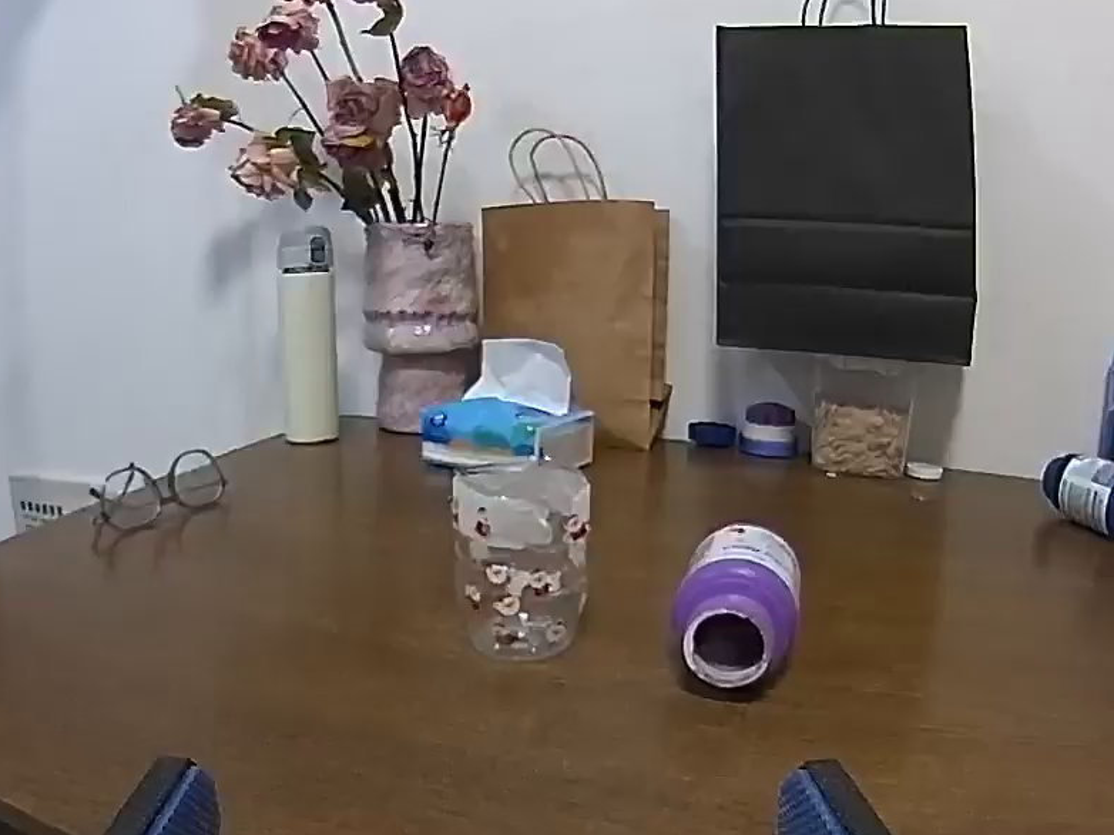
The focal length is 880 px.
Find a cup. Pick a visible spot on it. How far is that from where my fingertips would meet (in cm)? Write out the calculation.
Where the fingertips would meet: at (504, 771), depth: about 12.9 cm
Cup: at (522, 522), depth: about 42.2 cm
Ahead = object depth - fingertip depth = 42.2 - 12.9 = 29.3 cm
Right of the fingertips: about 1.1 cm
Down from the fingertips: about -4.0 cm
Distance = sqrt(ahead^2 + right^2 + down^2) = sqrt(29.3^2 + 1.1^2 + (-4.0)^2) = 29.6 cm
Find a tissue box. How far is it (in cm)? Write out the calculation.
Position in the image: (475, 432)
Edge pixels: (420, 433), (593, 433)
Apparent span = 593 - 420 = 173 px
Physical span: about 16.4 cm
Depth = focal length * physical span / apparent span = 880 * 16.4 / 173 = 83.4 cm
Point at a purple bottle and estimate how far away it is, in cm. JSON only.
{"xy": [735, 606], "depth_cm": 39.6}
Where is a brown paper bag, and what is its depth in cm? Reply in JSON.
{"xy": [577, 271], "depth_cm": 92.2}
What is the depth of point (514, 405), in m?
0.82
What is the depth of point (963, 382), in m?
0.84
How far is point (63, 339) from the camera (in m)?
1.32
